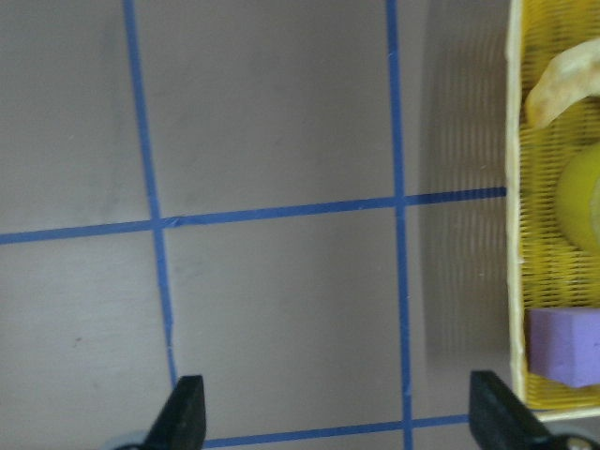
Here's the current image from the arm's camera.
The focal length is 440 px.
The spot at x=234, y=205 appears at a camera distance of 41.8 centimeters.
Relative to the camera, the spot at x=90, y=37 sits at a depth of 39.0 centimeters.
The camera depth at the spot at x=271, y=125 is 40.6 centimeters.
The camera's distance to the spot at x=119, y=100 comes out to 40.0 centimeters.
